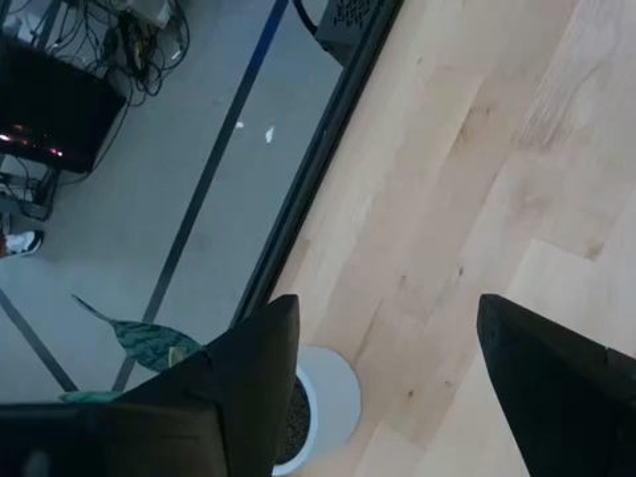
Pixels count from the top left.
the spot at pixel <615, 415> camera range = 55 millimetres
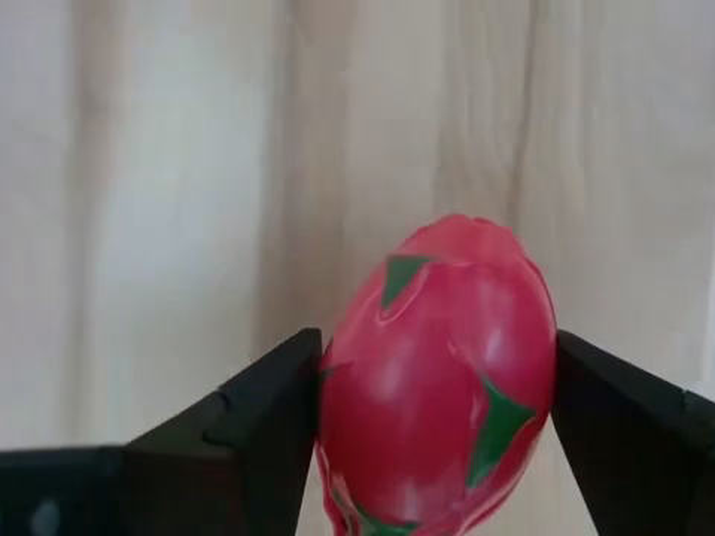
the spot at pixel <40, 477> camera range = 36 millimetres
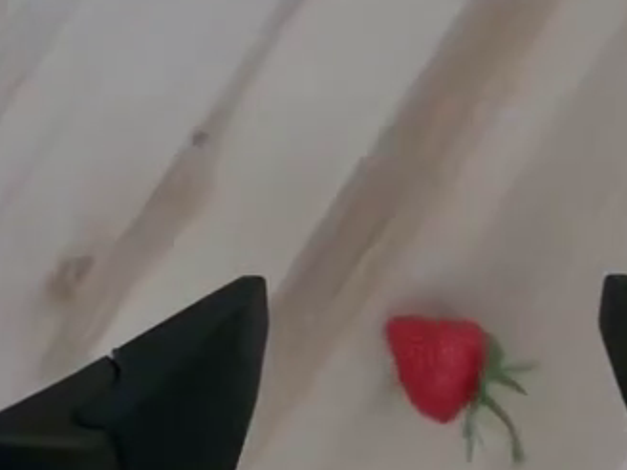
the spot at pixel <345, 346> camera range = 204 millimetres
